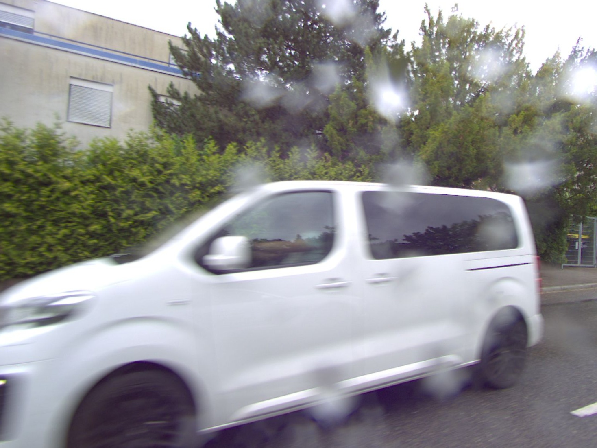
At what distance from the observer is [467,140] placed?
9723 mm

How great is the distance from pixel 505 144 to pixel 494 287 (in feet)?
25.2

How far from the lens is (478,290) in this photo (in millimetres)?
3619

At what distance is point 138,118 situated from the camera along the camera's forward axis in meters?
16.7

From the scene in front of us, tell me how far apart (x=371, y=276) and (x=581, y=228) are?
18112 mm

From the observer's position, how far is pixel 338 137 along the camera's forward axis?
1187 cm

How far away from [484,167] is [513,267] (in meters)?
8.16

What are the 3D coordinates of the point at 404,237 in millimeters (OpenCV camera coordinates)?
(903, 114, 3339)

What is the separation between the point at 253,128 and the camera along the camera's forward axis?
1246 cm

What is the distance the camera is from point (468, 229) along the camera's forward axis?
3575 millimetres

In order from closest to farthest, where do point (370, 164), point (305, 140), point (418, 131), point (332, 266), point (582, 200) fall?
point (332, 266)
point (418, 131)
point (370, 164)
point (305, 140)
point (582, 200)

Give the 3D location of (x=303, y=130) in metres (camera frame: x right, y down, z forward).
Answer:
(0.15, -2.80, 12.51)

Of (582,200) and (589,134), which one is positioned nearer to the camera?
(589,134)

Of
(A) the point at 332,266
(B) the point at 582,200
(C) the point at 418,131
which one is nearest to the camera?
(A) the point at 332,266

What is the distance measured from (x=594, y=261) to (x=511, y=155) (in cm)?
1038

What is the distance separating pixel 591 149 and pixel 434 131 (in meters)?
5.04

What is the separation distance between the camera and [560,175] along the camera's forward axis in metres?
10.7

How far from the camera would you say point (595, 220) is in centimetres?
1627

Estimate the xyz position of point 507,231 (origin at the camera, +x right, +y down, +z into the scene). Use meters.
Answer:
(2.00, 0.07, 3.69)

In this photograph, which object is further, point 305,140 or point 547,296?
point 305,140

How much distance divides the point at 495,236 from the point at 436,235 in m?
0.86

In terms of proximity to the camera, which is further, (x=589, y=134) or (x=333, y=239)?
(x=589, y=134)

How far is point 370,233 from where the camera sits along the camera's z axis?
11.0ft
